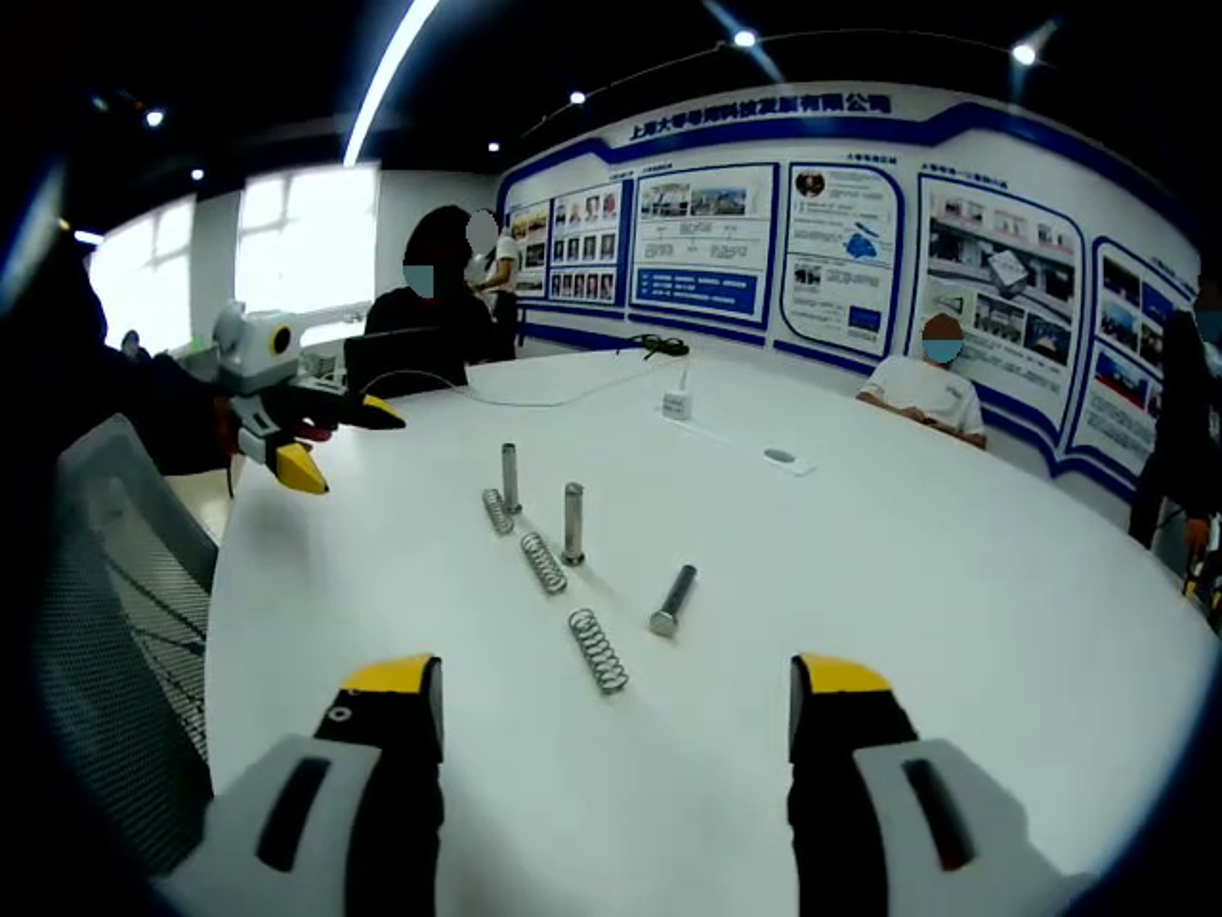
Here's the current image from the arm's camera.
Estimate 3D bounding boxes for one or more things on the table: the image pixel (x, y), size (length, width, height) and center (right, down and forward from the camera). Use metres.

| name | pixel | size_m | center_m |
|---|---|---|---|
| silver metal pin | [663, 621] | [0.049, 0.015, 0.018] | [0.038, 0.086, 0.228] |

